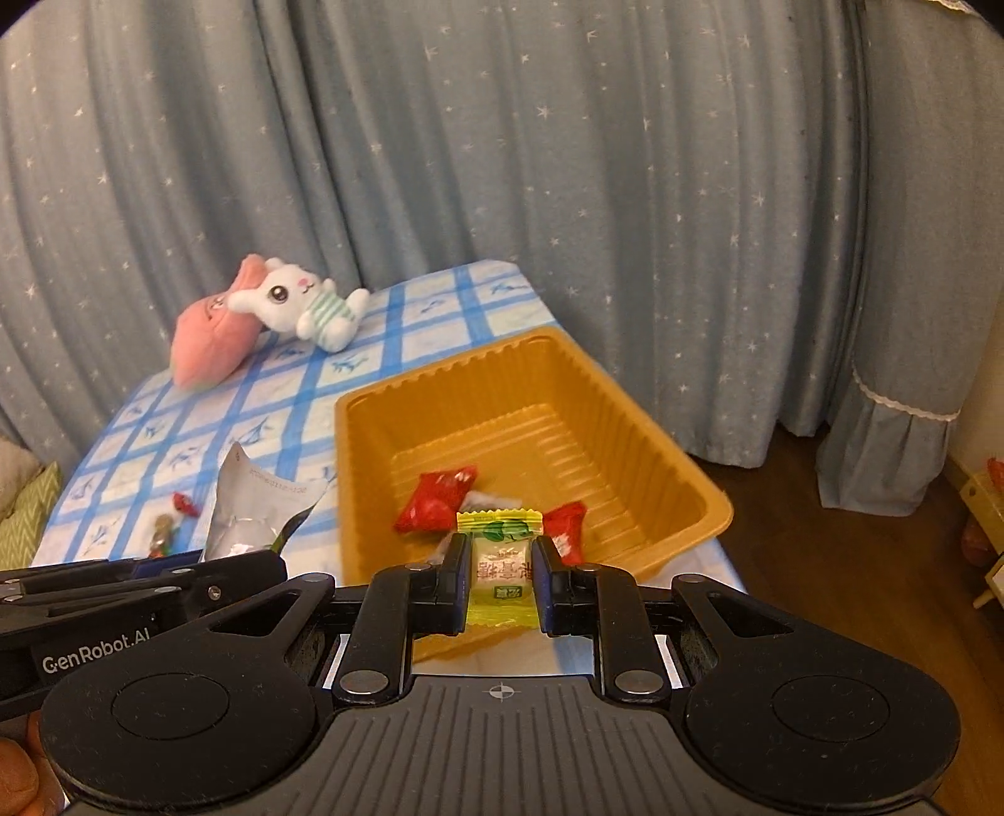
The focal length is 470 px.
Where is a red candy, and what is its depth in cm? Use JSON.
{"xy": [433, 505], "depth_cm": 32.5}
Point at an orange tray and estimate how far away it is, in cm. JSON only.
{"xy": [549, 432], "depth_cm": 41.3}
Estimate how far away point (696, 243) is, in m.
0.932
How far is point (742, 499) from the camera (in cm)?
119.3
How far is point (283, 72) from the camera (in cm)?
55.2
